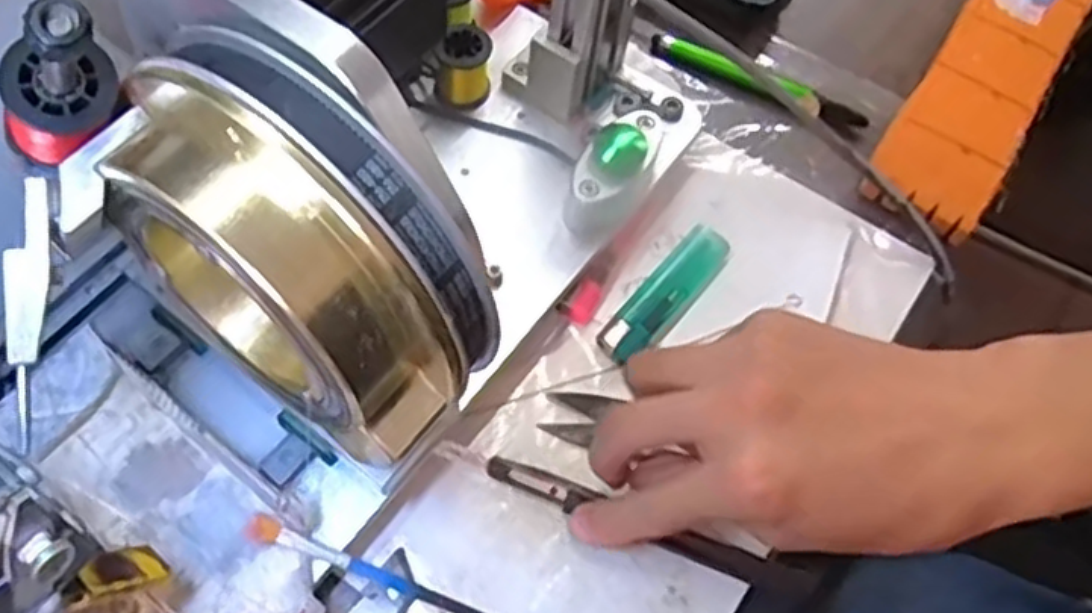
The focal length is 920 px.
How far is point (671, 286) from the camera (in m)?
0.40
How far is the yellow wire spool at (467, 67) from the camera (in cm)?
43.8
